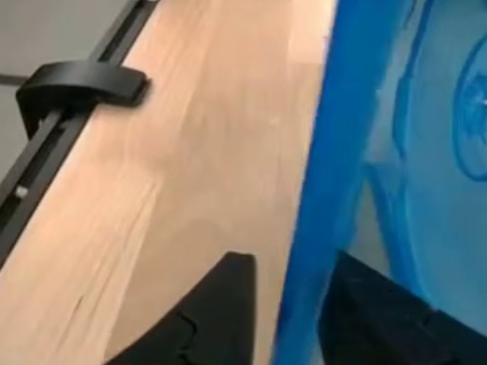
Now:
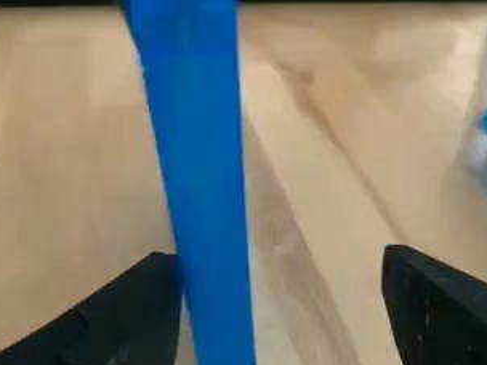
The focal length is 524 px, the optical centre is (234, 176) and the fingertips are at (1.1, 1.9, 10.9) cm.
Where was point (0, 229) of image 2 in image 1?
[191, 165]
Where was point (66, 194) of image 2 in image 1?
[256, 143]
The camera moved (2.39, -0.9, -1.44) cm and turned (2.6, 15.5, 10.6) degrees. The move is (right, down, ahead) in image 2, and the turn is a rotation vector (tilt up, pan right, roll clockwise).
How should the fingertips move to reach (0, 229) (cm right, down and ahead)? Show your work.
Match in image 1: (191, 165)
Lens distortion: small
Without the rotation = (191, 165) rotated by (-2.6, -15.5, -10.6) degrees = (43, 211)
Disparity in x = 43 - 0 = 43 px
Pixels from centre = 43 - 234 = -191 px
Depth = (focal length * move right - pixels from centre * move ahead) / disparity = (524 * 2.39 - (-191) * (-1.44)) / 43 = (1252.36 - 275.04) / 43 = 977.32 / 43 = 22.7 cm
Right of the camera = (x - centre x) * depth / focal length = (0 - 234) * 22.7 / 524 = -10.1 cm
Down from the camera = (y - centre y) * depth / focal length = (229 - 176) * 22.7 / 524 = 2.3 cm
Offset = (right, down, depth) - fingertips = (-10.1, 2.3, 22.7) - (1.1, 1.9, 10.9) = (-11.2, 0.4, 11.8) cm
Between the fingers? no
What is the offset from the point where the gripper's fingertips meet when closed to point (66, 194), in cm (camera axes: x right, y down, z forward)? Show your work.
Match in image 1: (256, 143)
Lens distortion: small
Without the rotation = (256, 143) rotated by (-2.6, -15.5, -10.6) degrees = (109, 176)
Disparity in x = 109 - 66 = 43 px
Pixels from centre = 109 - 234 = -125 px
Depth = (focal length * move right - pixels from centre * move ahead) / disparity = (524 * 2.39 - (-125) * (-1.44)) / 43 = (1252.36 - 180) / 43 = 1072.36 / 43 = 24.9 cm
Right of the camera = (x - centre x) * depth / focal length = (66 - 234) * 24.9 / 524 = -8.0 cm
Down from the camera = (y - centre y) * depth / focal length = (194 - 176) * 24.9 / 524 = 0.9 cm
Offset = (right, down, depth) - fingertips = (-8.0, 0.9, 24.9) - (1.1, 1.9, 10.9) = (-9.1, -1.0, 14.0) cm
Between the fingers? no
